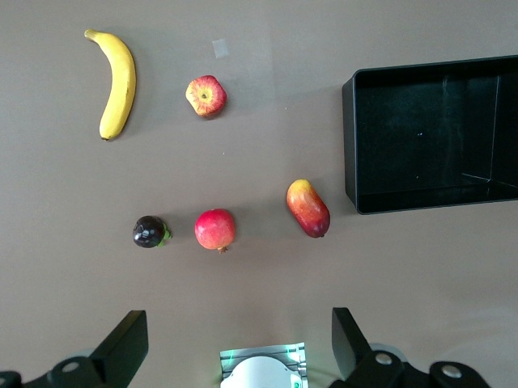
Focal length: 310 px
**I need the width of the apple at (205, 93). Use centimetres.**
around 5.9 centimetres

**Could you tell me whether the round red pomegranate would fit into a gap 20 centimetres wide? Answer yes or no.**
yes

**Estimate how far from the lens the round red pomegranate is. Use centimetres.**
around 57.7 centimetres

